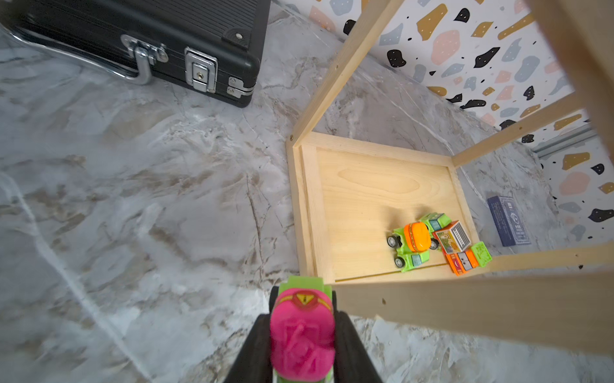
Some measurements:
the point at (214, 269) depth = 192mm
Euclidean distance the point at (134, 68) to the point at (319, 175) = 207mm
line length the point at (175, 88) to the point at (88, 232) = 153mm
